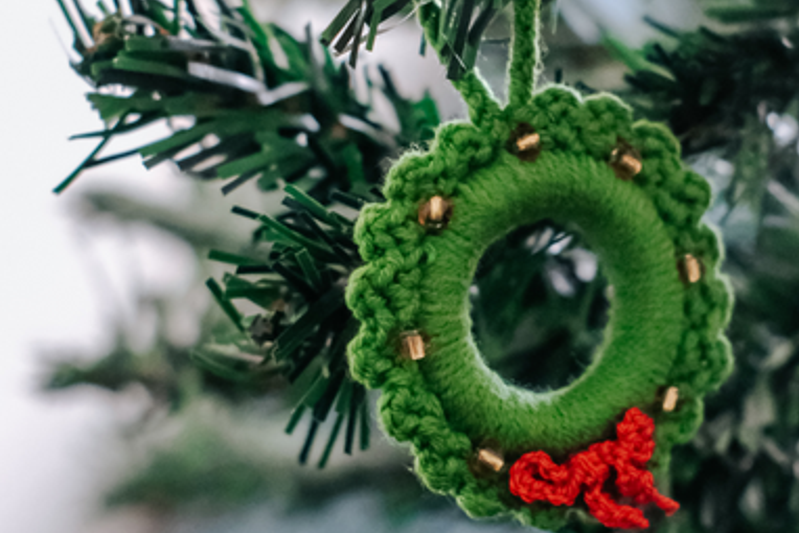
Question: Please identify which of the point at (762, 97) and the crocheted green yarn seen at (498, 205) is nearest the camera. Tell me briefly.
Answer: The crocheted green yarn seen at (498, 205) is closest.

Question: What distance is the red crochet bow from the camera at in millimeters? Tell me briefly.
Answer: Estimated at 220 millimeters.

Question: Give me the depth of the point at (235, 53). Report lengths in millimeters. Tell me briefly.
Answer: It's 246 millimeters away.

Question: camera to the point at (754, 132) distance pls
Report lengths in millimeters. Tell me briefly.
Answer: The point at (754, 132) sits about 260 millimeters away.

